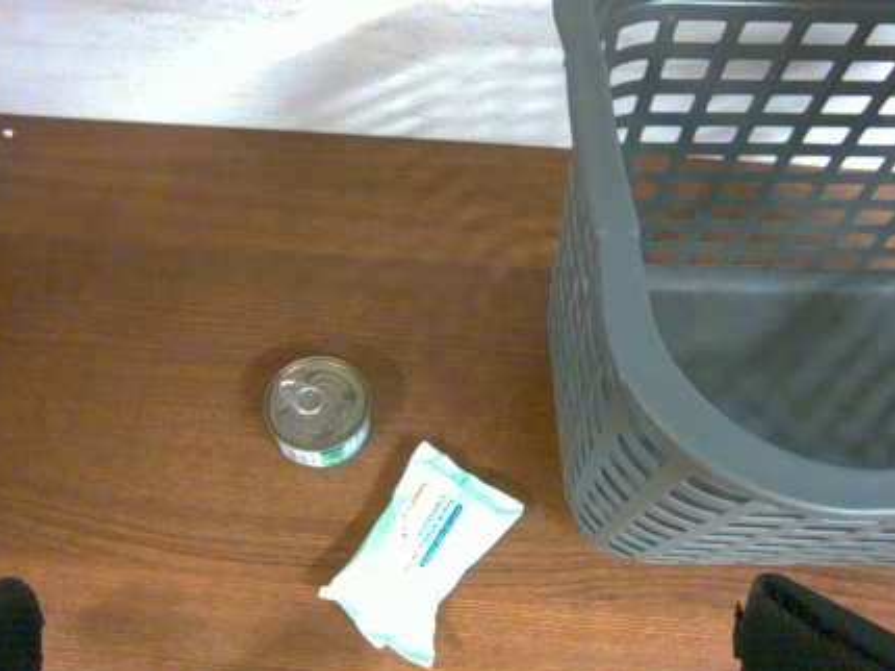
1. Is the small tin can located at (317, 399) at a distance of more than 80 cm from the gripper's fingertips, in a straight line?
No.
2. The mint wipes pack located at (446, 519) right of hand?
Yes.
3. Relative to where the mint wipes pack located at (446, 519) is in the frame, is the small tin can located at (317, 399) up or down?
Up.
